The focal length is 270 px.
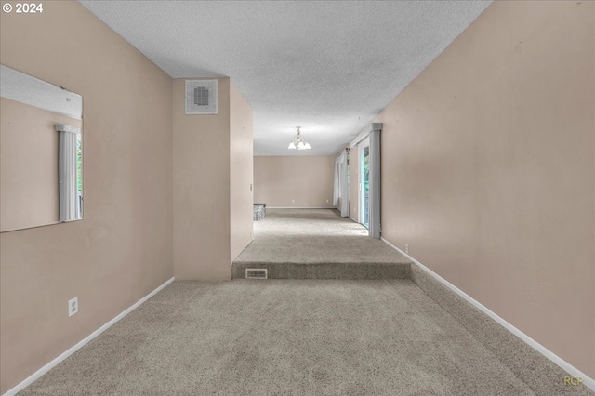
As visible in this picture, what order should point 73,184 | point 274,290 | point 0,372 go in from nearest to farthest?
point 0,372 → point 73,184 → point 274,290

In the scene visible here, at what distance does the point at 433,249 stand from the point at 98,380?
10.00ft

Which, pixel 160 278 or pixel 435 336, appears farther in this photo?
pixel 160 278

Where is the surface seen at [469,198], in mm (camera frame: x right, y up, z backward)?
(1467, -4, -2285)

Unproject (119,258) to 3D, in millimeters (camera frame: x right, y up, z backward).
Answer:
(-1605, -549, -2408)

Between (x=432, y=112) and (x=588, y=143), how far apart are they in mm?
1760

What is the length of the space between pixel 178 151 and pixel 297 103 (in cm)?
206

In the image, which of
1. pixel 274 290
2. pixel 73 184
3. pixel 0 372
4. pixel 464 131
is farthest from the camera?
pixel 274 290

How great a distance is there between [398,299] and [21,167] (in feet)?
10.4

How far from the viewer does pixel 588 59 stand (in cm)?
131

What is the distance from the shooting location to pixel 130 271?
2553mm

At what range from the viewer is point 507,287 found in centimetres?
184

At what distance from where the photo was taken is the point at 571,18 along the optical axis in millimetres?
1396

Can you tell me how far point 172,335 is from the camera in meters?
2.12

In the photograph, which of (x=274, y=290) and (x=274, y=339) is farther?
(x=274, y=290)

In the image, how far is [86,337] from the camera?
2.02 m

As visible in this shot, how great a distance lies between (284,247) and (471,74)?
3.21 metres

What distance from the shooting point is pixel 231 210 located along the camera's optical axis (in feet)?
11.3

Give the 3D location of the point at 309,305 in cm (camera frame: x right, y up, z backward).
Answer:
(12, -107, -267)

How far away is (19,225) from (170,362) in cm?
124

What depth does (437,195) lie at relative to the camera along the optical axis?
2.86 m

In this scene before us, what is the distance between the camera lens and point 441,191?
2.79 metres

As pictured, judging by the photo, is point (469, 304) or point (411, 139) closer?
point (469, 304)
